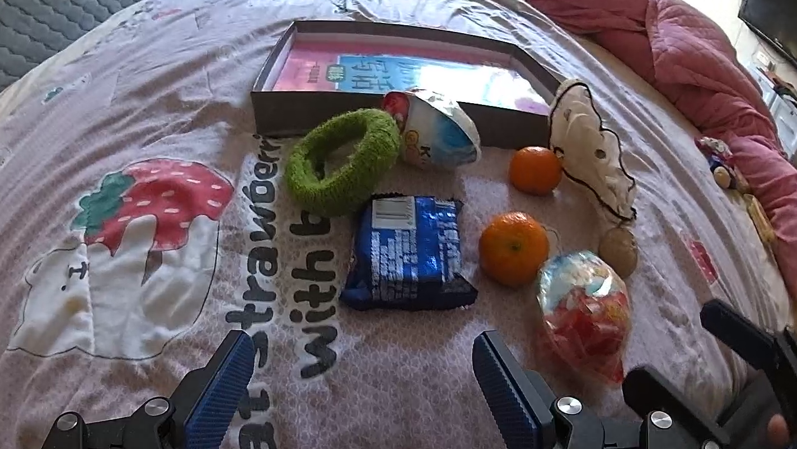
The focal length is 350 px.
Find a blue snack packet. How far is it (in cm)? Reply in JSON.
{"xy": [409, 252], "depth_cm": 16.3}
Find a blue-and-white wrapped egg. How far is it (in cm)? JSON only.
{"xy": [437, 132], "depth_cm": 18.9}
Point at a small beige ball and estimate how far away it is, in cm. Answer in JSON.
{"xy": [617, 252], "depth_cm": 17.7}
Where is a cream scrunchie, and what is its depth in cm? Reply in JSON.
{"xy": [591, 154], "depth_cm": 18.1}
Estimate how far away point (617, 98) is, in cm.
40.6
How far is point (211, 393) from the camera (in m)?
0.079
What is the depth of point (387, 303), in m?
0.161
